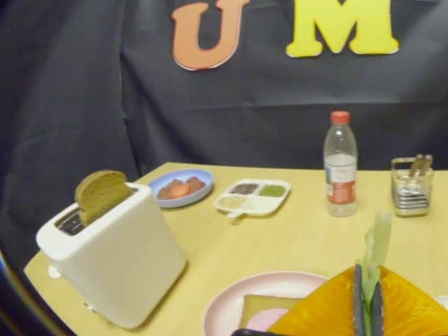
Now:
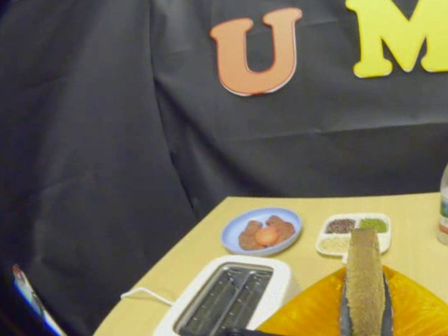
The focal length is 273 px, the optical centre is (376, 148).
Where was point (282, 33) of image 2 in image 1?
[230, 15]
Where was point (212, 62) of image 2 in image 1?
[169, 40]
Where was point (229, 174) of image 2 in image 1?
[173, 142]
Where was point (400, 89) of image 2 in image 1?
[328, 69]
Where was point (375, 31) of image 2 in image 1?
[309, 15]
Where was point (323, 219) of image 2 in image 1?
[233, 182]
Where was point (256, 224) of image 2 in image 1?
[177, 182]
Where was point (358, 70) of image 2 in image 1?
[291, 50]
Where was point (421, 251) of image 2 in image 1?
[307, 218]
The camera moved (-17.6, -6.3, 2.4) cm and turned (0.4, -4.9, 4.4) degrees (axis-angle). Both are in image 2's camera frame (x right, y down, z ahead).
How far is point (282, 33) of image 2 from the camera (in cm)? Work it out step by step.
In image 1: (230, 15)
Lens distortion: too large to triangulate
Depth by eye ≈ 73.0 cm
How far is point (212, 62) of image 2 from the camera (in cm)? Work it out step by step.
In image 1: (169, 40)
Lens distortion: too large to triangulate
Depth by eye ≈ 73.4 cm
